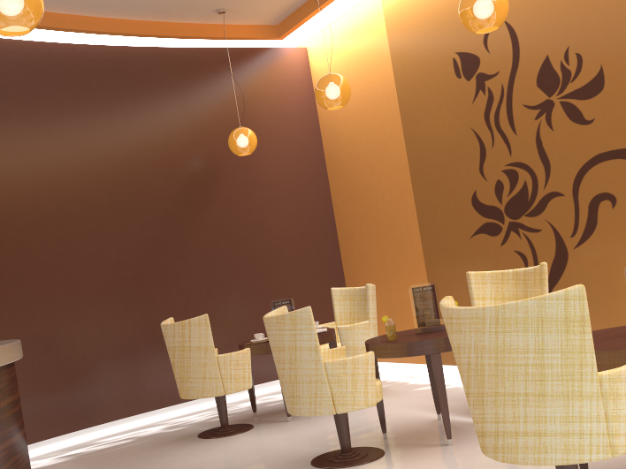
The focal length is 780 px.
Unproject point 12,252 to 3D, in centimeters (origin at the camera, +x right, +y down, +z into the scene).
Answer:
(-270, 16, 692)

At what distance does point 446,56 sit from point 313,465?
4.00m

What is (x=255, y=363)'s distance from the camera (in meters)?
8.39

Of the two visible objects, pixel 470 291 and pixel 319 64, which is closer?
pixel 470 291

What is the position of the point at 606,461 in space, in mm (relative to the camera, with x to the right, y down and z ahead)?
(1519, 1181, 4111)

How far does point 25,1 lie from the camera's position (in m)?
3.41

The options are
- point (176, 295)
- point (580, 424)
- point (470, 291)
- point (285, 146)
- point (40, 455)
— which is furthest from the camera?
point (285, 146)

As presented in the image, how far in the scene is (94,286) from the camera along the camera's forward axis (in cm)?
743

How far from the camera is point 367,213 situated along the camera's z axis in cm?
855

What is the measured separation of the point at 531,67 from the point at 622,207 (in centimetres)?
136

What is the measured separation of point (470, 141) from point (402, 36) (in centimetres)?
137

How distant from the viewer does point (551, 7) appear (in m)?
6.12

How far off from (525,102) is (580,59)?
61 centimetres

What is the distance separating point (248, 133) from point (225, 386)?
2.80m

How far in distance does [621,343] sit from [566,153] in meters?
2.84

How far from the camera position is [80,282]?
735 cm

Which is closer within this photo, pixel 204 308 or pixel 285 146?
pixel 204 308

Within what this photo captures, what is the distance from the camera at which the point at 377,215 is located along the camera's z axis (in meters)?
8.38

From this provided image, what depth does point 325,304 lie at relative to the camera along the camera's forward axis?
8.93m

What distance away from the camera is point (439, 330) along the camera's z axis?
535 cm

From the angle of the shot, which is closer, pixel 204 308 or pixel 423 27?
pixel 423 27

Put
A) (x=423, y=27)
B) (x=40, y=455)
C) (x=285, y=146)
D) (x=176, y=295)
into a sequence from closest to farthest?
(x=40, y=455)
(x=423, y=27)
(x=176, y=295)
(x=285, y=146)

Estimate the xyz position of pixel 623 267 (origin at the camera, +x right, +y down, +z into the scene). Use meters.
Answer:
(2.25, 0.24, 5.81)
